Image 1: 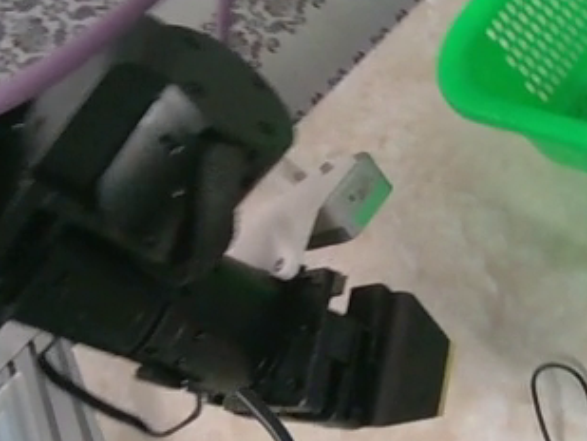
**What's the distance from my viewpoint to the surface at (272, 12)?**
28.0 in

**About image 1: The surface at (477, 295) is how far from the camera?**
18.4 in

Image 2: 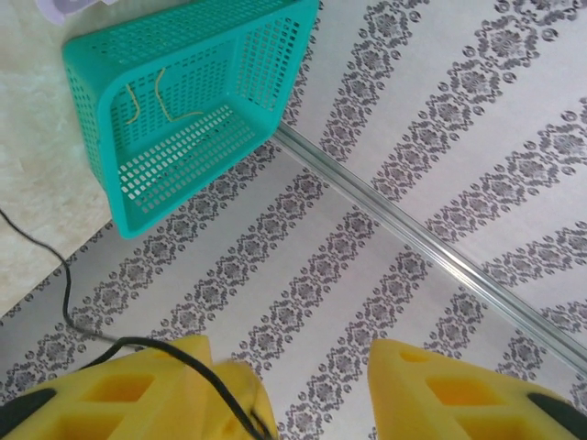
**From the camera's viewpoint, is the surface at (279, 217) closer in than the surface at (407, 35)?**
No

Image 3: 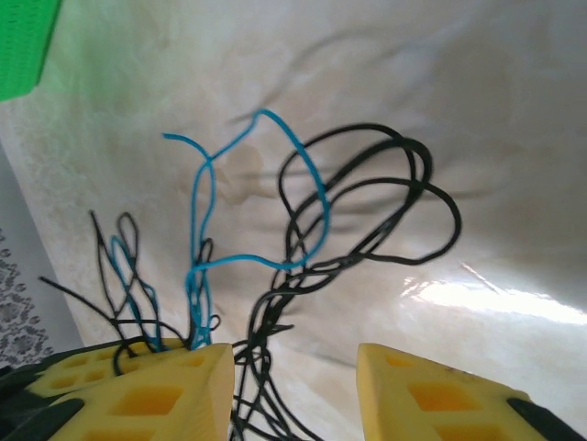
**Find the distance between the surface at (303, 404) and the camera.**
7.9 in

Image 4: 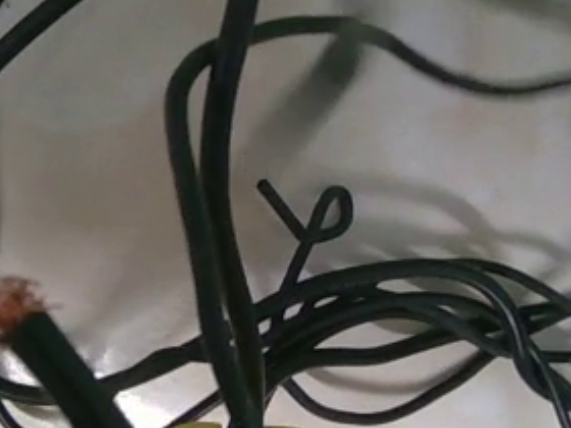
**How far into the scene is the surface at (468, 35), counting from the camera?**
4.5 in

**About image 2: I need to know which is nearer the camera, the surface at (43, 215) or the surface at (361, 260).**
The surface at (43, 215)

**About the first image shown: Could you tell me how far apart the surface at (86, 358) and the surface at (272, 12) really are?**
14.3 in

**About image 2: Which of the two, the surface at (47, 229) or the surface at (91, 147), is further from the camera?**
The surface at (47, 229)

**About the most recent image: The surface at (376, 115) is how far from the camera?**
4.5 in

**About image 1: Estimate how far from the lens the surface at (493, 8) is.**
18.7 in

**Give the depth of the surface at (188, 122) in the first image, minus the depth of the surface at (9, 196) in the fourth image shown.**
4.5 in

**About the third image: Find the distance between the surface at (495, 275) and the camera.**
4.2 in

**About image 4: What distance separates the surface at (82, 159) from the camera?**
4.4 in

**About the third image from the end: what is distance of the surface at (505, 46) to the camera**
15.6 in

